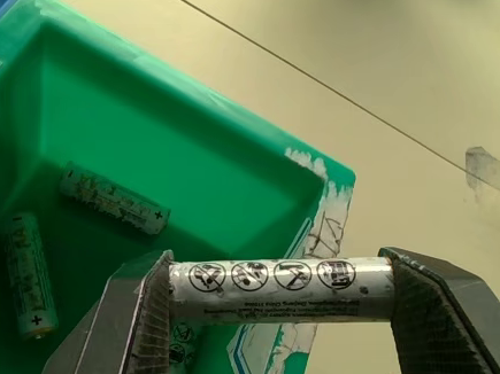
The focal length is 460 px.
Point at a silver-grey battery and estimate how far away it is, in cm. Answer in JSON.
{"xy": [281, 288], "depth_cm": 9.5}
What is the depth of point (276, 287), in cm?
9.5
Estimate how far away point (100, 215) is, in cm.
19.9
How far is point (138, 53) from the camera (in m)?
0.148
